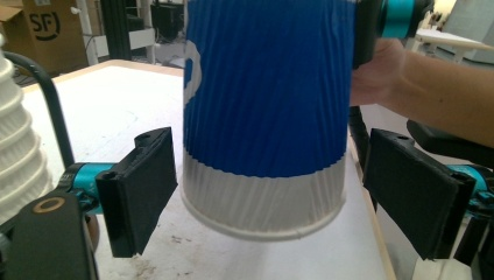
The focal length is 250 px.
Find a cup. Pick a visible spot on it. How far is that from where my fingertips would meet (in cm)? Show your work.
Where the fingertips would meet: pixel (268, 156), depth ≈ 11.4 cm
Cup: pixel (265, 117), depth ≈ 7.8 cm
Forward = object depth − fingertip depth = 7.8 − 11.4 = -3.6 cm
Right of the fingertips ≈ -0.4 cm
Down from the fingertips ≈ -1.4 cm
Straight-line distance = √(forward² + right² + down²) = √((-3.6)² + (-0.4)² + (-1.4)²) = 3.9 cm
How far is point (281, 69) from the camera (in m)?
0.074
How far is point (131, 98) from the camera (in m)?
0.420
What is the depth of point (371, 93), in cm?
23.4
